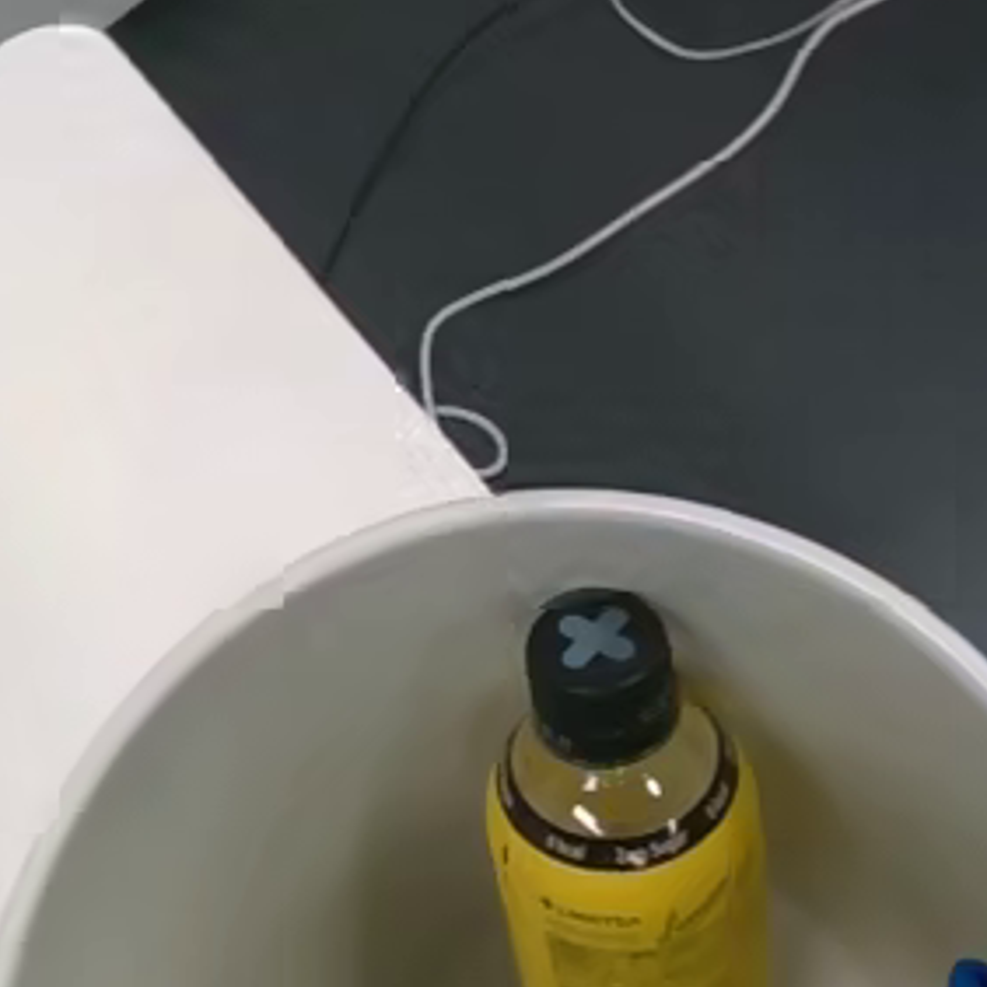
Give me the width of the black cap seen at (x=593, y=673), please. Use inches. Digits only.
1.1
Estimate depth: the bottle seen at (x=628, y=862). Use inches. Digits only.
11.6
